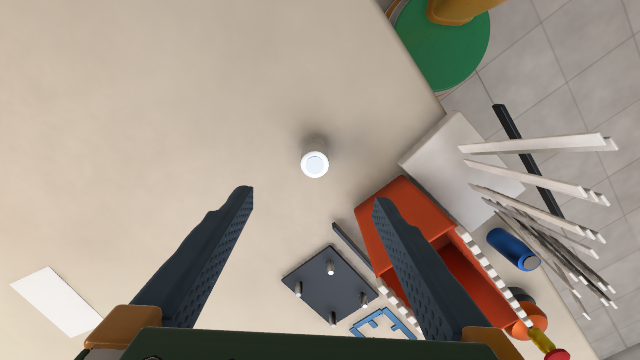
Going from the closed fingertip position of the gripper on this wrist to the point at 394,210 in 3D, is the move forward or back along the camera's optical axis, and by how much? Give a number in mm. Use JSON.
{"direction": "back", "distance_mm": 20}

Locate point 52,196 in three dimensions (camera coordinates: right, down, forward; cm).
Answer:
(-50.7, 3.1, 46.8)

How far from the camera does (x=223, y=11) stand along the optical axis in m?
0.374

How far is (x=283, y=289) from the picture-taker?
0.559m

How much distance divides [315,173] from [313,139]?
3.20 inches

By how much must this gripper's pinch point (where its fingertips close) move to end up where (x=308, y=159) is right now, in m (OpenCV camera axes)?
(-0.013, -0.045, 0.195)

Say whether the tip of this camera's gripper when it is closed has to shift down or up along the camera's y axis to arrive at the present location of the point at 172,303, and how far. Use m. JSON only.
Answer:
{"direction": "down", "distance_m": 0.021}

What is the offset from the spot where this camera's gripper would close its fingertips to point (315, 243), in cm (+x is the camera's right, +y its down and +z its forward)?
(-0.5, 11.8, 35.2)

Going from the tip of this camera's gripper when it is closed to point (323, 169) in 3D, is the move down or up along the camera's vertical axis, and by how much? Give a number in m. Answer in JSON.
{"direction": "up", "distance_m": 0.031}

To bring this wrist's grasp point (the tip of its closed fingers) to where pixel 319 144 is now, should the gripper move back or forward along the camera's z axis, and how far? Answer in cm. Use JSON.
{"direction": "forward", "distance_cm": 23.3}

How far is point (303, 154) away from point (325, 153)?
3.3 cm

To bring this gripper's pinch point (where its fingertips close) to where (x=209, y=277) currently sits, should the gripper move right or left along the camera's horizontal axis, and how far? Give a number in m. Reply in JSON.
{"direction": "left", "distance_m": 0.038}

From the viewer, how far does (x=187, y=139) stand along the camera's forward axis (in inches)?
17.26

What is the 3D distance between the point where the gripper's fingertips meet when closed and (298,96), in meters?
0.298

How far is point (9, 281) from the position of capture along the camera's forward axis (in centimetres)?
53.2

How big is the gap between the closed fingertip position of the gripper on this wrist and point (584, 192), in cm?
24.5

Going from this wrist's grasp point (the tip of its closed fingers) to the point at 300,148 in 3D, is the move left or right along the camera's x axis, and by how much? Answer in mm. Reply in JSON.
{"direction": "left", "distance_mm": 31}

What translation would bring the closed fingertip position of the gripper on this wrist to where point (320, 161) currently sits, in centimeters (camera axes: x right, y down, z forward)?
(0.5, -4.3, 19.7)

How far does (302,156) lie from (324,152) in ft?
0.112

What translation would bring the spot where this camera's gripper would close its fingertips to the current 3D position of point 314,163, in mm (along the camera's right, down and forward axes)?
(-4, -40, 198)
